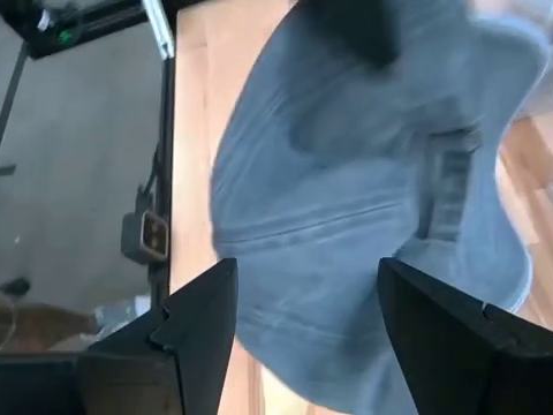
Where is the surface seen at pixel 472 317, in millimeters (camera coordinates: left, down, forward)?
(-36, 20, 68)

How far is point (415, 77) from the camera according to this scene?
15.1cm

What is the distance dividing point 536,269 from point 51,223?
182.4 centimetres

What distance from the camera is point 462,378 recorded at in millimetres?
66

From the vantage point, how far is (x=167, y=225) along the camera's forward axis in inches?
16.73

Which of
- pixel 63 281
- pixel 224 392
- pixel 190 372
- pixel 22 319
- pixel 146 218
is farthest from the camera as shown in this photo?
pixel 63 281

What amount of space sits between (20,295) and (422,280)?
185.3 cm

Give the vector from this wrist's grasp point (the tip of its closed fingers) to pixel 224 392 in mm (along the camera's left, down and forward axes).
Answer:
(59, 152, 234)

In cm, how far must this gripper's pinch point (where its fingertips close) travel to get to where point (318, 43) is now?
9.3

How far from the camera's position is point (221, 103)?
506 mm

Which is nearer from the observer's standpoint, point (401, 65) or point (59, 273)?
point (401, 65)

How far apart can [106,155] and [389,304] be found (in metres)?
1.861

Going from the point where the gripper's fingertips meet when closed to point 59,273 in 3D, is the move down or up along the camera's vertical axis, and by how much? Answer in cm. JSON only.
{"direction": "down", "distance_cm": 25.4}

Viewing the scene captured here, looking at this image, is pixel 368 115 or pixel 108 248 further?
pixel 108 248

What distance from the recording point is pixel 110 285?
1433mm

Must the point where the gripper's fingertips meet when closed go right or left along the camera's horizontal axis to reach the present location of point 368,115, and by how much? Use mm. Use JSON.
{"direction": "right", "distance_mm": 27}

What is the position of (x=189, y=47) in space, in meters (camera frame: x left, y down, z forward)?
(0.135, -0.248, 0.578)

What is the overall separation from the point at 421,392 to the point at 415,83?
0.118m

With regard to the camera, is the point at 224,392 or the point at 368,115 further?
the point at 224,392

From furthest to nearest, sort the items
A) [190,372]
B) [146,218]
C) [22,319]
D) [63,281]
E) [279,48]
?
[63,281] → [22,319] → [146,218] → [279,48] → [190,372]

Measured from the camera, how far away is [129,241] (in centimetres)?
37.6

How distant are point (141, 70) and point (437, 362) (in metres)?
0.629

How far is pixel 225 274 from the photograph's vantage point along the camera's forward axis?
9.2 centimetres

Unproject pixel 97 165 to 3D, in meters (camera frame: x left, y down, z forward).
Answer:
(0.833, -0.196, 1.732)

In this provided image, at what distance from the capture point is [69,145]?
1853 mm

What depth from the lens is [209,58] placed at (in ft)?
1.820
